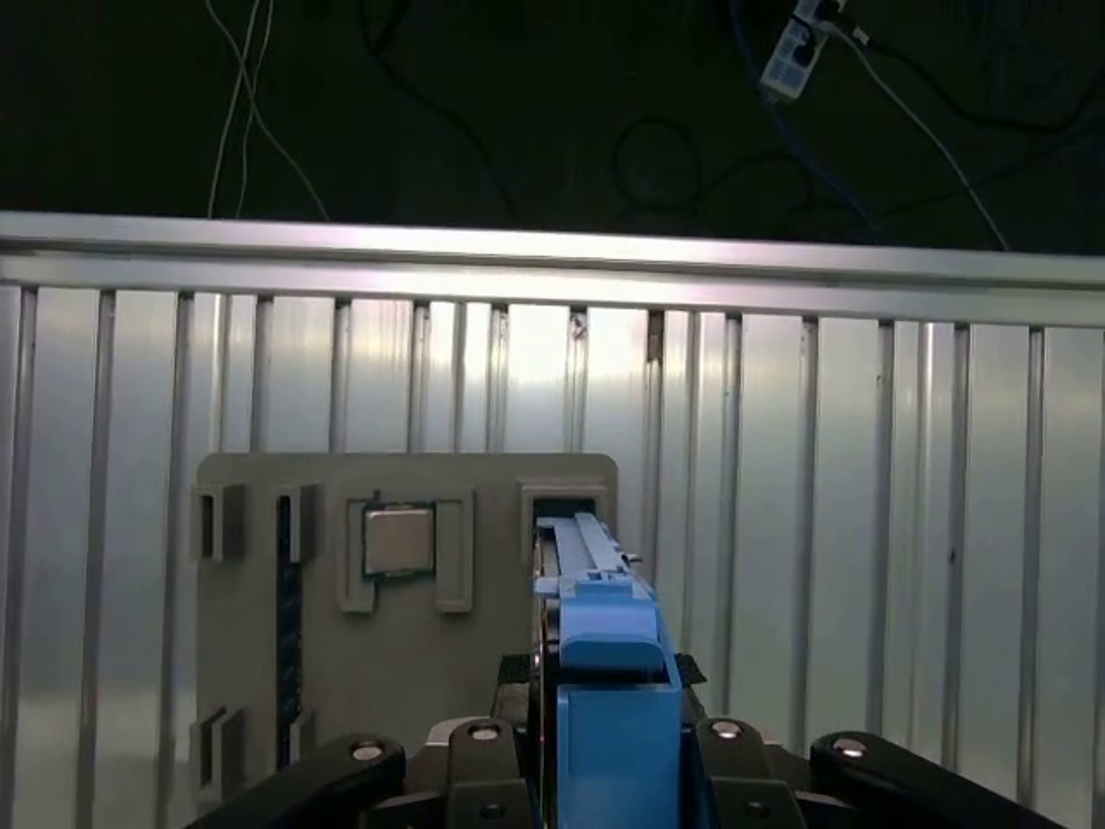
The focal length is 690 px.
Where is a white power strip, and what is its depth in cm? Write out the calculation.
Position in the image: (784, 78)
Endpoints: (779, 42), (816, 60)
Size in pixels = √((816 - 779)² + (60 - 42)²) = 41 px
Actual size ≈ 7.2 cm
Distance = focal length · actual size / size in pixels = 690 · 7.2 / 41 = 121.2 cm
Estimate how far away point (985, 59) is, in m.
1.208
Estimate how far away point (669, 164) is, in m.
1.187
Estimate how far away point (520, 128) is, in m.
1.183
